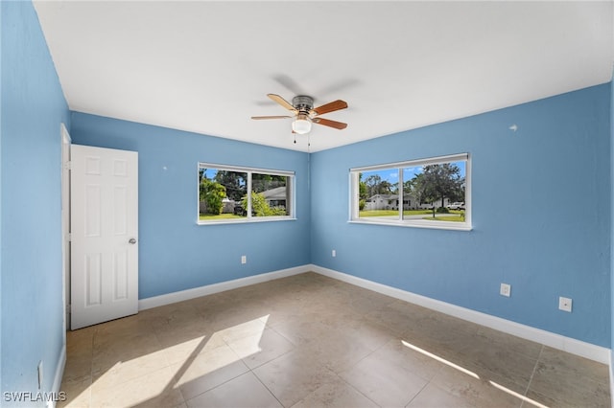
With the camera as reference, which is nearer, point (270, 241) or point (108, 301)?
point (108, 301)

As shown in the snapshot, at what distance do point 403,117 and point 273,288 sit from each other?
3060mm

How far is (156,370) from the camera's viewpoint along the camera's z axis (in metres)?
2.10

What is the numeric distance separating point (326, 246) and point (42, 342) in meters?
3.83

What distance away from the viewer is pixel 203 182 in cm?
391

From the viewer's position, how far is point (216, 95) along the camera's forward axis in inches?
97.0

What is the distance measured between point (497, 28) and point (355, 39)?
83 cm

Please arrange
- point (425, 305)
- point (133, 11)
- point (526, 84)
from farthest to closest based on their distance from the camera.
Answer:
point (425, 305) > point (526, 84) > point (133, 11)

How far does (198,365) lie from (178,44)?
245 cm

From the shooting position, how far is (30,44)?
1.32 m

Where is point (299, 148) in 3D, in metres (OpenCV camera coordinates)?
(-0.13, -1.03, 4.84)

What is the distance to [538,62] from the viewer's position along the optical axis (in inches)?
74.5

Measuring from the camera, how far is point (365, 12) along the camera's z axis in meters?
1.41

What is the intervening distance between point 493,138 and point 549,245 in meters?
1.21

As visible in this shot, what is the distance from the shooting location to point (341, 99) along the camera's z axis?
8.39 feet

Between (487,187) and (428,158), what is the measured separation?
785mm

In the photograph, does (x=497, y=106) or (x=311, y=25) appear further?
(x=497, y=106)

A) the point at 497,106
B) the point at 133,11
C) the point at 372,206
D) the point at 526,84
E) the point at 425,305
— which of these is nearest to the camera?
the point at 133,11

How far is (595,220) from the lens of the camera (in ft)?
7.41

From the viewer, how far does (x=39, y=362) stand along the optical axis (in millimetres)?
1431

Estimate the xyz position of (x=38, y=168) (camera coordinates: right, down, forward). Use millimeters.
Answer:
(-1543, -207, 1484)

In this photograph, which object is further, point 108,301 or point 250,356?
point 108,301

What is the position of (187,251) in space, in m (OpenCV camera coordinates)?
(-1.69, 0.67, 3.64)
